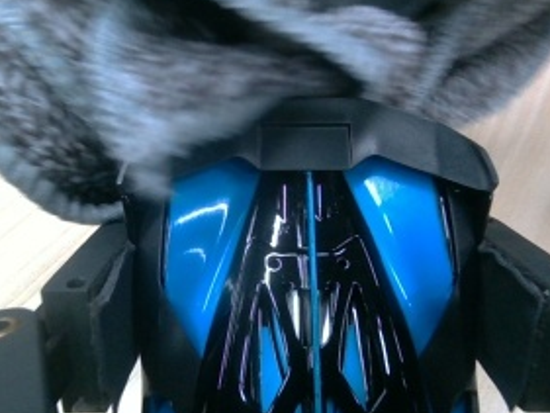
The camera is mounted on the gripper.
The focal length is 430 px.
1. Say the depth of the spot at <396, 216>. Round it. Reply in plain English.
8 centimeters, roughly.
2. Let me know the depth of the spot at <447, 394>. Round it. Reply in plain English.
7 centimeters.
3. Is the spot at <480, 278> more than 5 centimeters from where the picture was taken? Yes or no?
yes
